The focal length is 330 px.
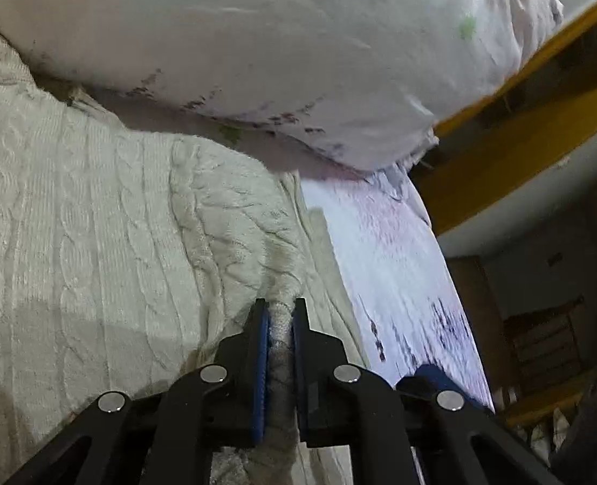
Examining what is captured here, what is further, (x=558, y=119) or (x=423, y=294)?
(x=558, y=119)

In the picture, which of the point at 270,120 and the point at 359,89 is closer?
the point at 359,89

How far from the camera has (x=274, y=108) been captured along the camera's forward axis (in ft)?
0.717

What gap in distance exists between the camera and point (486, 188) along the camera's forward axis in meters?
1.408

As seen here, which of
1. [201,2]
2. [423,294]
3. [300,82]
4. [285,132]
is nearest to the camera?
[201,2]

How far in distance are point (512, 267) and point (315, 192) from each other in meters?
4.371

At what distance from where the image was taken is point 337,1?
0.142m

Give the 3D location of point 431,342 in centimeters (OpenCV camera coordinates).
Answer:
(15.6, 11.8, 35.5)

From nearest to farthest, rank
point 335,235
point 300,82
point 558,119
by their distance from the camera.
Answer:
point 300,82 → point 335,235 → point 558,119

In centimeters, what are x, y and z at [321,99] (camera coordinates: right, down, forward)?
(1.7, -9.9, 21.6)

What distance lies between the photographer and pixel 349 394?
73 mm

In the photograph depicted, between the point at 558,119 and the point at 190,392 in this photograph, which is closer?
the point at 190,392

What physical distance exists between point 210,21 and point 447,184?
5.363 ft

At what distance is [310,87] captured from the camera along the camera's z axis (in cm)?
20.1

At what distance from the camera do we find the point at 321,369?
8.4cm

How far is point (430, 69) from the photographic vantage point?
0.675 ft

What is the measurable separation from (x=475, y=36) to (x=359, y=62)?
0.353 ft

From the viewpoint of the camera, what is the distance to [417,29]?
0.170 m

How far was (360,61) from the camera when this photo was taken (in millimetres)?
184

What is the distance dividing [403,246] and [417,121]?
0.172 meters

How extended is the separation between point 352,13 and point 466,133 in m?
1.486

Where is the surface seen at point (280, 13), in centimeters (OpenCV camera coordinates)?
(-0.8, -11.7, 14.2)

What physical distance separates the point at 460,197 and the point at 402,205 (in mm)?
1234
